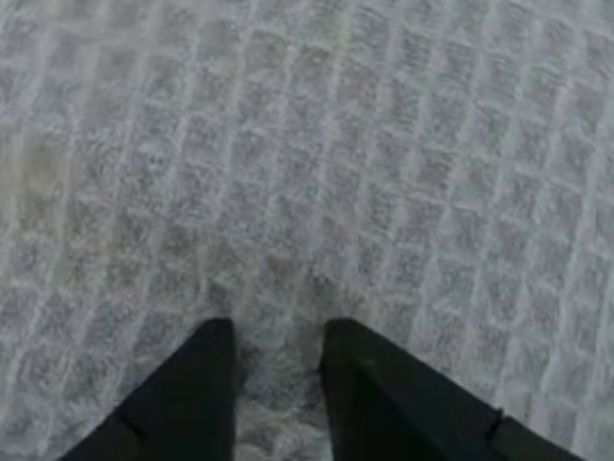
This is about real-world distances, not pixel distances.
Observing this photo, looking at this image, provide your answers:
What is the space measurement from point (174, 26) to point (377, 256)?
1.64 inches

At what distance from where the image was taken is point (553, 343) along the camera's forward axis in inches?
4.36

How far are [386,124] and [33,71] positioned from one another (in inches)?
1.89

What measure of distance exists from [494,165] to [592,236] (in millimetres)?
18

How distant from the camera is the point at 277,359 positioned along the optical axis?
0.103m

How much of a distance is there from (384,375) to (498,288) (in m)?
0.029

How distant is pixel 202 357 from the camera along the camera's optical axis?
3.55 inches

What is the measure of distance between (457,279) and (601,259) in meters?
0.021

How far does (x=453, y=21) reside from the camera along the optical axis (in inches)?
4.12

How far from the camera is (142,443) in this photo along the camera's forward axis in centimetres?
6.7

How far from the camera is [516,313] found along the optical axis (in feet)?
0.358

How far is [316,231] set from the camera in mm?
103

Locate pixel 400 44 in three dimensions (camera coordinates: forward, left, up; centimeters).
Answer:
(10.3, -1.2, 2.5)

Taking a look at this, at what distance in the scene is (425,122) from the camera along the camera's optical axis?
105mm

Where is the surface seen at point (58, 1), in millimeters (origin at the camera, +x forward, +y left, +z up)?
(93, 33, 30)

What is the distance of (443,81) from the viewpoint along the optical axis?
0.345 feet

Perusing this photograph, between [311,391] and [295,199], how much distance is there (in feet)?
0.088

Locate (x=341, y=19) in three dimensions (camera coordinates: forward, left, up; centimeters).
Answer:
(10.1, -0.4, 2.8)
